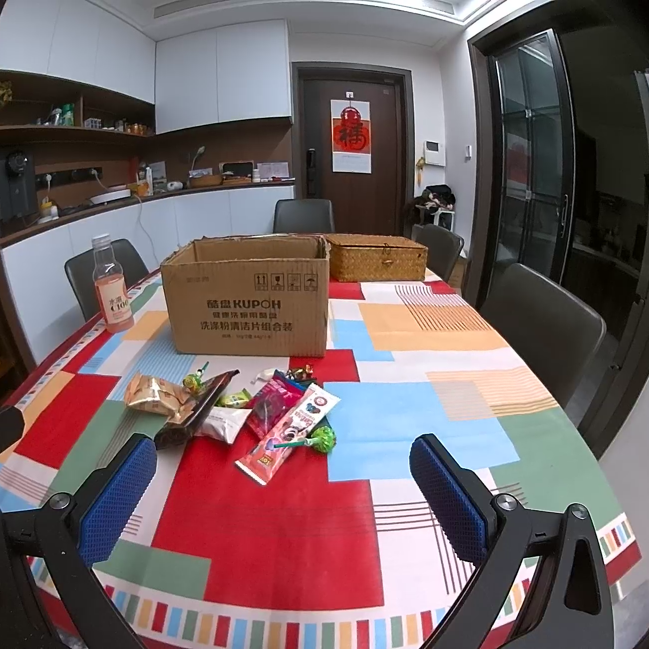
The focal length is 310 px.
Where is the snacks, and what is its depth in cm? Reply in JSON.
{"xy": [239, 412], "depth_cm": 31.6}
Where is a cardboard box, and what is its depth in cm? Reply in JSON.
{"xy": [247, 307], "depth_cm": 41.7}
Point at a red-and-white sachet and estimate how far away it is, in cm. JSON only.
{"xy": [287, 435], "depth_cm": 30.1}
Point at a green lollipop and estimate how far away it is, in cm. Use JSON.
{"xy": [322, 440], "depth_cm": 29.0}
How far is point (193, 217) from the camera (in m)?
2.112
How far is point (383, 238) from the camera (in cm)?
79.2
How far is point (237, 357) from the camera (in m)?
0.464
